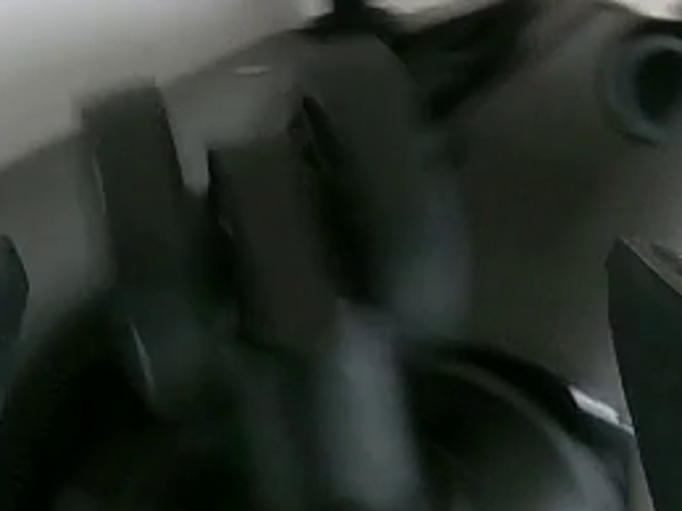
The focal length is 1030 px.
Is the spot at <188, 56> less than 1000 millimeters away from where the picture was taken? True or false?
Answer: True.
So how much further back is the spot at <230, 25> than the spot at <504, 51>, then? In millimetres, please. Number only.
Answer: 107
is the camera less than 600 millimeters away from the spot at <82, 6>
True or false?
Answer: True.
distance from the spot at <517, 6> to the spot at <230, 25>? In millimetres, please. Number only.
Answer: 134
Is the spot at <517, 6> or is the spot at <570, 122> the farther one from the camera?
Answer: spot at <517, 6>
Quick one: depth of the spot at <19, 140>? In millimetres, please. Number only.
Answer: 341
